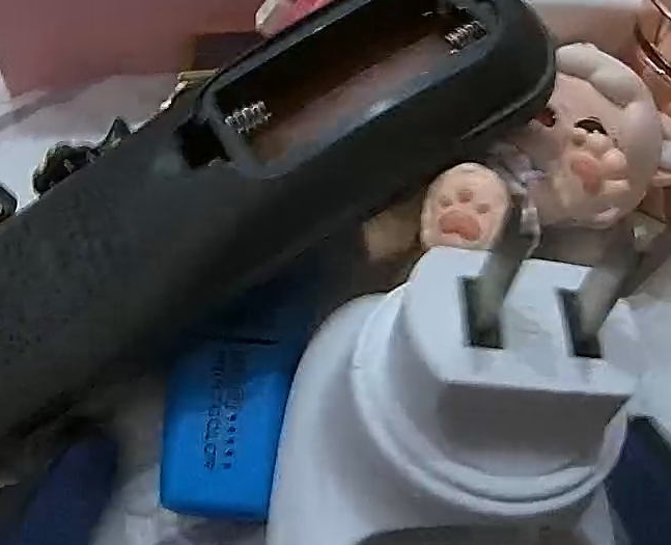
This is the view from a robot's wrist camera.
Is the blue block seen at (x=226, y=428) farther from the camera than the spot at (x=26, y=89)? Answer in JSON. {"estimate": false}
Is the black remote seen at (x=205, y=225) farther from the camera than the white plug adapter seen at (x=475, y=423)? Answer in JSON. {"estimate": true}
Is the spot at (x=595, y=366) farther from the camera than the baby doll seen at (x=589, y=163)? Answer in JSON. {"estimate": false}
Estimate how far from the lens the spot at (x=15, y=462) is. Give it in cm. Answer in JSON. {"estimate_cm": 10.6}
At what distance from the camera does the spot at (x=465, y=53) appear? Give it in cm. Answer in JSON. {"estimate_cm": 9.7}
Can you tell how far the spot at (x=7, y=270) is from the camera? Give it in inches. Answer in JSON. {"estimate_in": 3.9}
